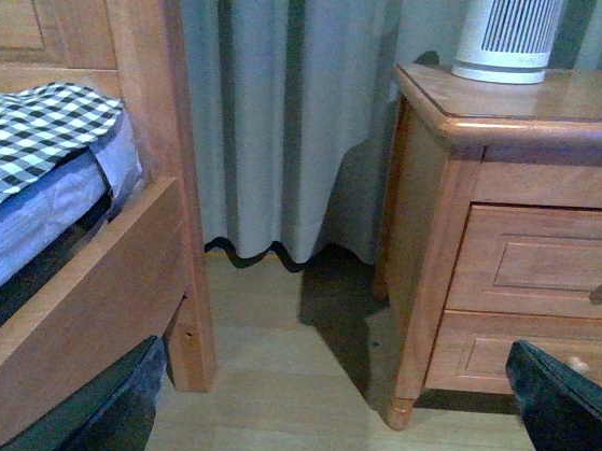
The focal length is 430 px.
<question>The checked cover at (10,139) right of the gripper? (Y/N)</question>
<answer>N</answer>
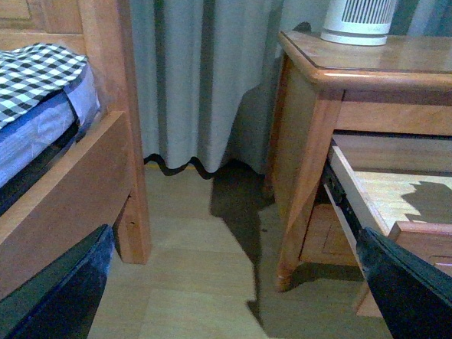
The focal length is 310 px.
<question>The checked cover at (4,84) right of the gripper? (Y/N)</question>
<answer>N</answer>
